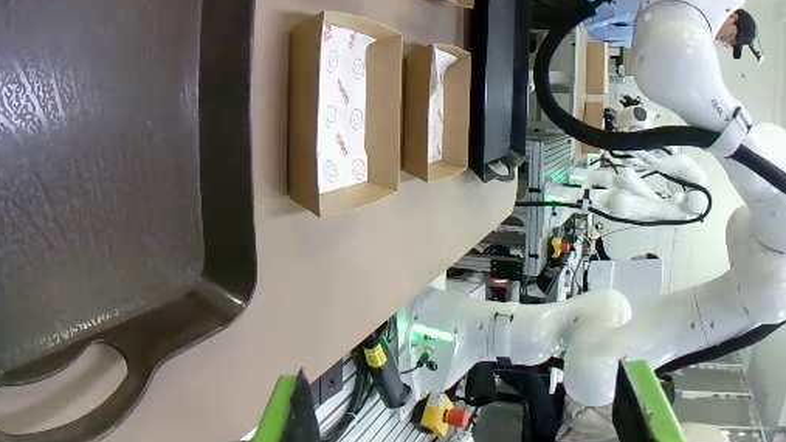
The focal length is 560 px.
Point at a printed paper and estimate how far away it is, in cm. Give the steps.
Location: (341, 158)
Endpoints: (339, 187), (348, 30)
Apparent size = sqrt((348 - 339)^2 + (187 - 30)^2) = 157 px
True size: about 13.0 cm
Distance = focal length * true size / apparent size = 560 * 13.0 / 157 = 46.4 cm
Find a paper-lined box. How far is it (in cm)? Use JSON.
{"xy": [424, 113], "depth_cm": 57.2}
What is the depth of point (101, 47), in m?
0.220
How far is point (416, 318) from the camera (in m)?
1.017
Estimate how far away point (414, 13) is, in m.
0.610
